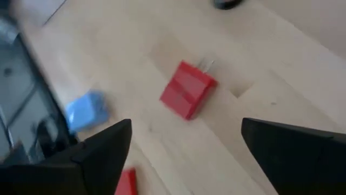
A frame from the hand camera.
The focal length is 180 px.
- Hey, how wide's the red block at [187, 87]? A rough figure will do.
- Roughly 4 centimeters.
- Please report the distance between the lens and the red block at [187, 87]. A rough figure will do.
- Roughly 20 centimeters.
